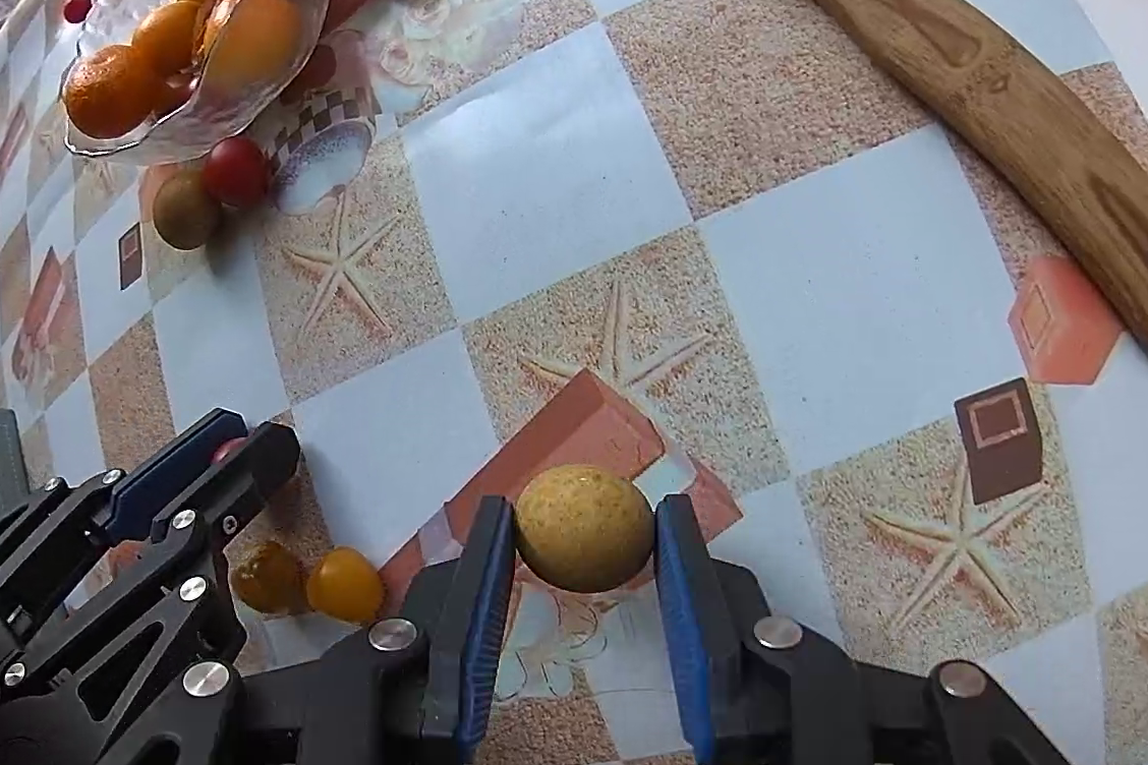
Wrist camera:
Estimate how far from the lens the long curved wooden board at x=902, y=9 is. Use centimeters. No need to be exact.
12 cm
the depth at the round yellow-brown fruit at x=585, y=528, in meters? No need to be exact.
0.11 m
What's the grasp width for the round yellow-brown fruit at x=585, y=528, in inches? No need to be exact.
1 in
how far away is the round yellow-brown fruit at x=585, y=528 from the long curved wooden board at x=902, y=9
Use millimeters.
136 mm
